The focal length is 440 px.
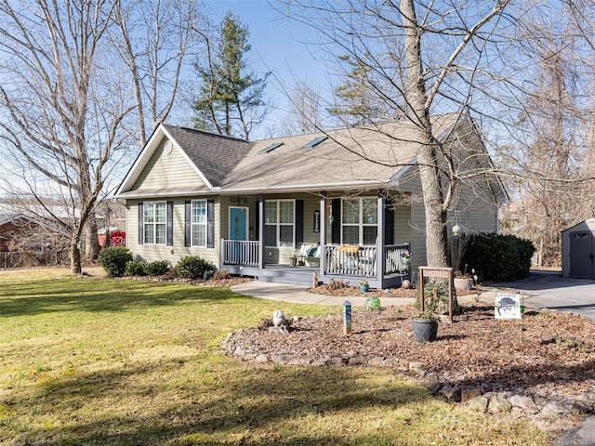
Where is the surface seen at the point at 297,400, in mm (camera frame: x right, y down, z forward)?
(-5, 1776, 4441)

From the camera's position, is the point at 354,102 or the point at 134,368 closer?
the point at 134,368

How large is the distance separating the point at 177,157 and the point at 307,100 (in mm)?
11015

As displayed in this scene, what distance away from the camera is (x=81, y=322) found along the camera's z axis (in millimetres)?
8406

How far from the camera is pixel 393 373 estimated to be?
17.0 feet

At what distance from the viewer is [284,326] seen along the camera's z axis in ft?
23.1

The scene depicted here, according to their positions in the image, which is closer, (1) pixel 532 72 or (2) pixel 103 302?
(1) pixel 532 72

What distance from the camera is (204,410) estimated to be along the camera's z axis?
13.9ft

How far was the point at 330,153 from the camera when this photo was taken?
14820mm

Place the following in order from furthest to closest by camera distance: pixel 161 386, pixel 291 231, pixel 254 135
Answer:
pixel 254 135
pixel 291 231
pixel 161 386

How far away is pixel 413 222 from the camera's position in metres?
13.1

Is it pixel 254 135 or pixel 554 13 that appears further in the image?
pixel 254 135

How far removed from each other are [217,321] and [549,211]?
17.0 meters

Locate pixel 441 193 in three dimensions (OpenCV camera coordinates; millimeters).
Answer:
(2593, -529, 7996)

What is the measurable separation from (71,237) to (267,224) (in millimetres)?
7993

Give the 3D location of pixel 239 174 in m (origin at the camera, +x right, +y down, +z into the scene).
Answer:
(-2.14, -1.80, 16.34)

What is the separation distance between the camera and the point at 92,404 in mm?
4438

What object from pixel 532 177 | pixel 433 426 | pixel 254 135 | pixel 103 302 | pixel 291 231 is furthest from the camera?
pixel 254 135

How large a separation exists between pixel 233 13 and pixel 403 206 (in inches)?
953

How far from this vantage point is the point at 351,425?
12.8ft

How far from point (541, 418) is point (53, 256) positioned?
76.9 ft

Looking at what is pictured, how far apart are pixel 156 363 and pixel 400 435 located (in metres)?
3.34

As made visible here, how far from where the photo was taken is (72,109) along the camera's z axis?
1723cm
